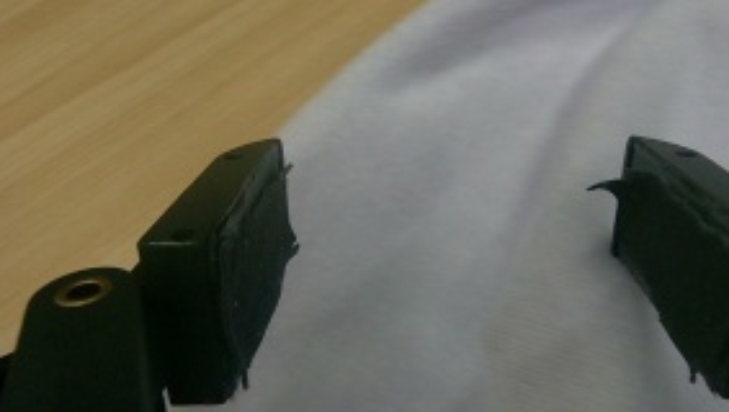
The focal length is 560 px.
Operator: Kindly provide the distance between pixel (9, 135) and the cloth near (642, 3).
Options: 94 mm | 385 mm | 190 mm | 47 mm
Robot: 190 mm
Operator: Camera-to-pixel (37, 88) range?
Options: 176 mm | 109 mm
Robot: 176 mm
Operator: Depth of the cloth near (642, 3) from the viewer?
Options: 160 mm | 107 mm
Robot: 160 mm
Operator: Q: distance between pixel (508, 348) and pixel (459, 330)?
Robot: 11 mm
